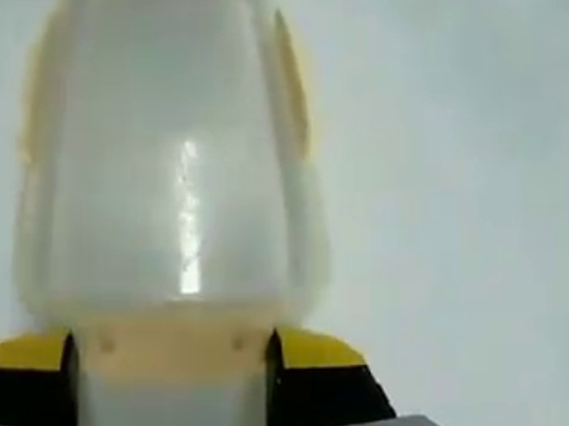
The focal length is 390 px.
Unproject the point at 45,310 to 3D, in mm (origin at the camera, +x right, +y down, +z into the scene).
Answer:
(-76, 36, 110)

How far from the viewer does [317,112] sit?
17.6cm

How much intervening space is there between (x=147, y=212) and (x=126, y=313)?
36mm

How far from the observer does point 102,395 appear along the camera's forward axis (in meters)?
0.113

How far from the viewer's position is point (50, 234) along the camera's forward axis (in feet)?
0.378

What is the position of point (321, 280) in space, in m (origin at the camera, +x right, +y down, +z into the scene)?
(0.015, 0.026, 0.150)

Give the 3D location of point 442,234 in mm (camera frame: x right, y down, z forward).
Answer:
(75, 12, 174)

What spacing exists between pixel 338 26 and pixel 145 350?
18.5 cm

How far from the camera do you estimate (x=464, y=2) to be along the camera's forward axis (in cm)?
25.2

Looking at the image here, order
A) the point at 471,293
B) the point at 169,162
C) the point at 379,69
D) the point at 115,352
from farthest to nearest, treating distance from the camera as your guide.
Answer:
the point at 379,69 → the point at 471,293 → the point at 169,162 → the point at 115,352

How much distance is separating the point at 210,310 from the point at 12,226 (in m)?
0.082

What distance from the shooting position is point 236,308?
0.409 ft

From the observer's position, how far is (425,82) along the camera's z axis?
20.4cm

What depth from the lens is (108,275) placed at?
0.382ft

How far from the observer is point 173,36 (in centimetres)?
15.4

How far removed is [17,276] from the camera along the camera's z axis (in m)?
0.116

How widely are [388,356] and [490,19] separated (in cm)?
25.8

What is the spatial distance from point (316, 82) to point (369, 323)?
11.1 cm

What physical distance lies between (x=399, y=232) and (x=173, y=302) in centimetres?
10.0

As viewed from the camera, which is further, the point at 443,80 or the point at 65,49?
the point at 443,80

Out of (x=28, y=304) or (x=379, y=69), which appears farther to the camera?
(x=379, y=69)

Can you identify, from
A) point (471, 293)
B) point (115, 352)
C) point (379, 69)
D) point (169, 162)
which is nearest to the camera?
point (115, 352)

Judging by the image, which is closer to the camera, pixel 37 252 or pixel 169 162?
pixel 37 252
